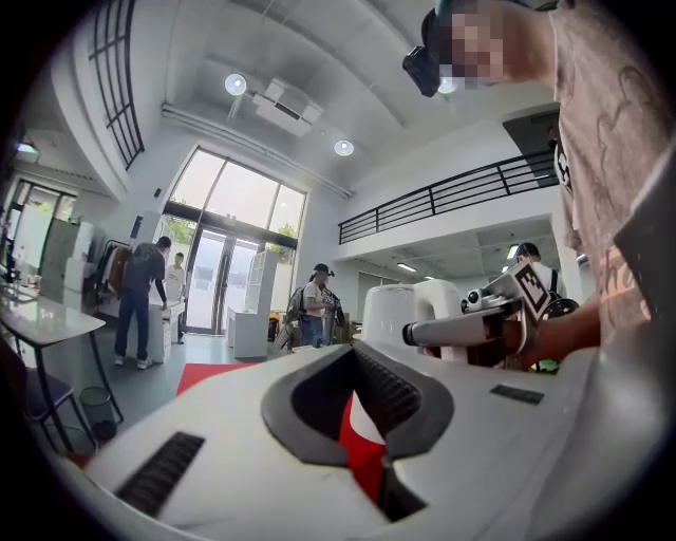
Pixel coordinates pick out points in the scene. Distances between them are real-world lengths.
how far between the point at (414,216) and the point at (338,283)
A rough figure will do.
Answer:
2.6 m
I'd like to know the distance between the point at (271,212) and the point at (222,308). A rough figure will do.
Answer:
2.4 m
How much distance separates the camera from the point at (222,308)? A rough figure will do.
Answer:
2.7 m
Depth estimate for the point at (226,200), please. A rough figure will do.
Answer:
2.9 m
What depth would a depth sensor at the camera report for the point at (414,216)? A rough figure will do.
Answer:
3.1 m
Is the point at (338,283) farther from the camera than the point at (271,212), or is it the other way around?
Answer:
the point at (338,283)
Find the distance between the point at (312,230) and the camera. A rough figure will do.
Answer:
4.1 m
